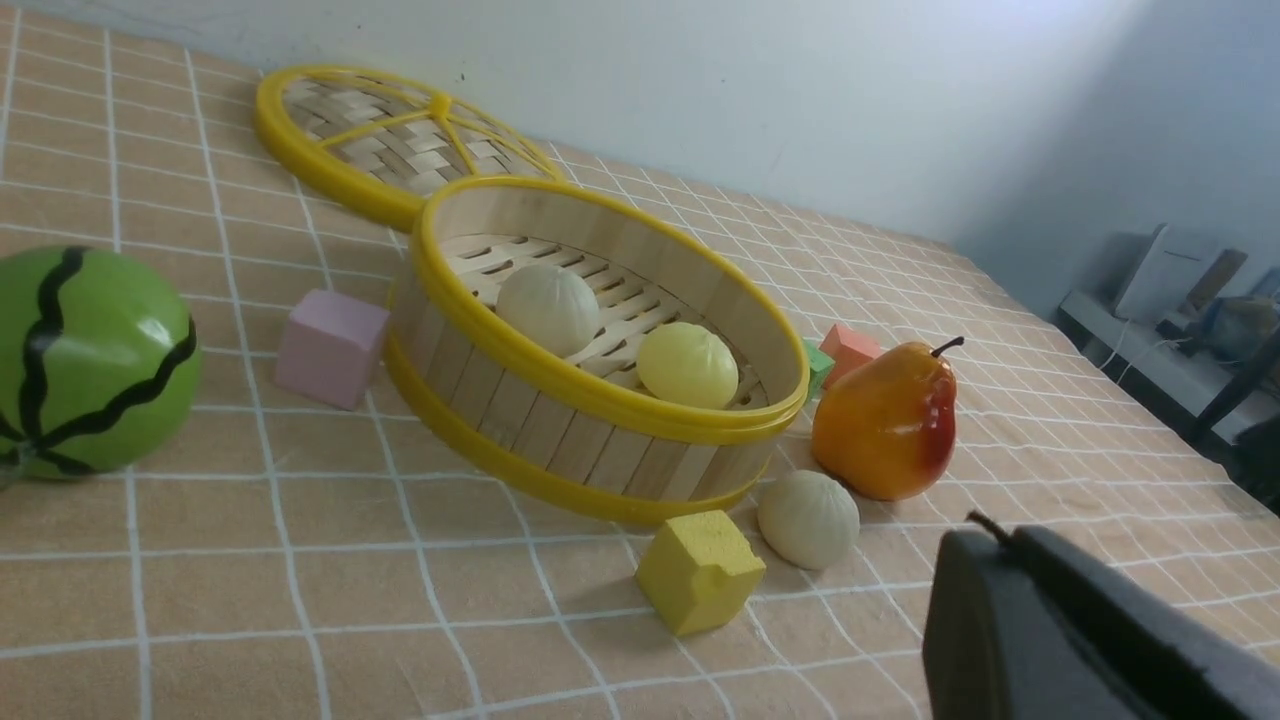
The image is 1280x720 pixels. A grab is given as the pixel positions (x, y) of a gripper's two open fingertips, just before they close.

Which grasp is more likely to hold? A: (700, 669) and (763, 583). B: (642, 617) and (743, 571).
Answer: B

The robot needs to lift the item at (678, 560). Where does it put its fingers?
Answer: [[619, 577], [759, 601]]

